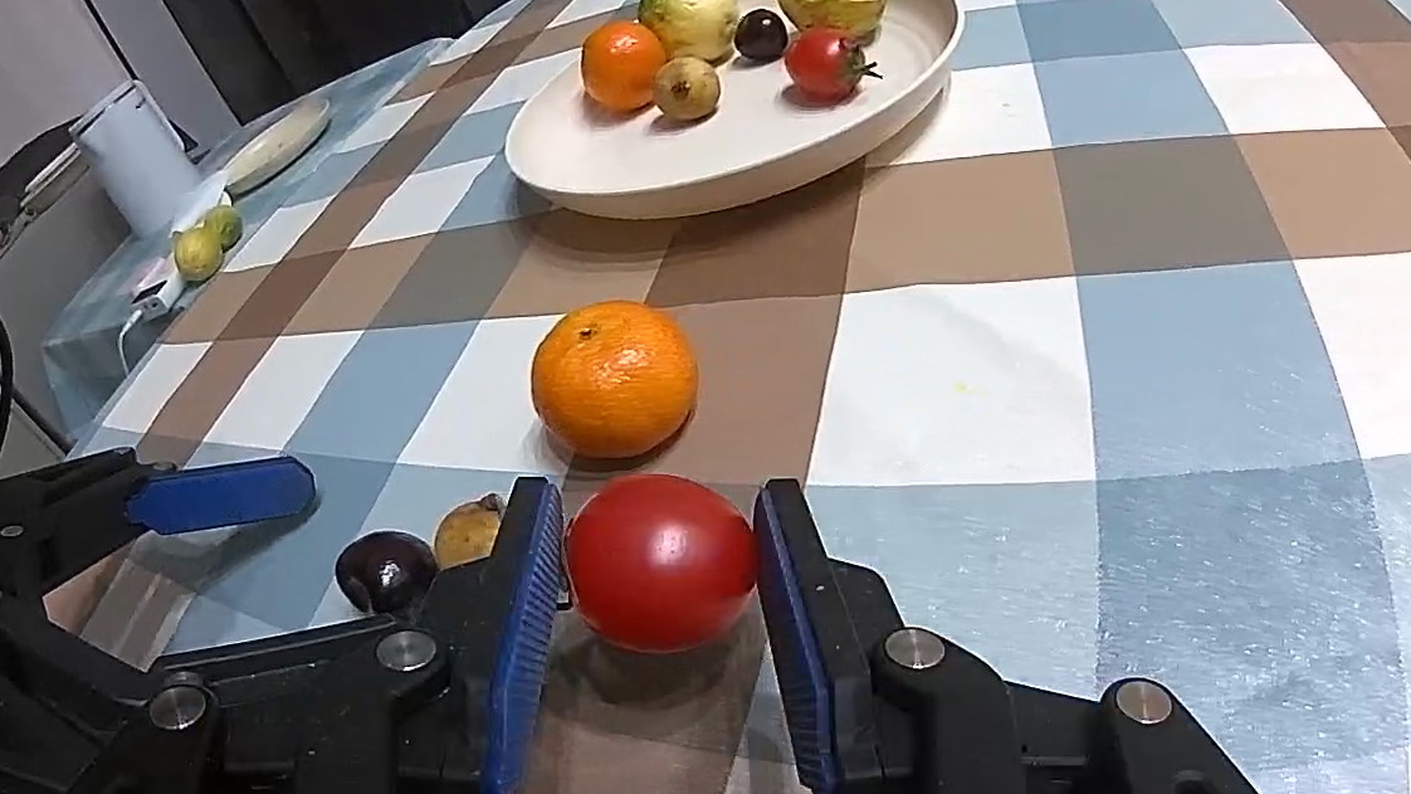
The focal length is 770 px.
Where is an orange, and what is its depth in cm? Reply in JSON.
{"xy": [615, 369], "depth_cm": 18.3}
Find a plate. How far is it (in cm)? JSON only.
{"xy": [566, 152], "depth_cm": 33.8}
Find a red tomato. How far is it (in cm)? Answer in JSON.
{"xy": [664, 561], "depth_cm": 11.7}
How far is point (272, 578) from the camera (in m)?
0.21
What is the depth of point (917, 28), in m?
0.31
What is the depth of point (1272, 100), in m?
0.20
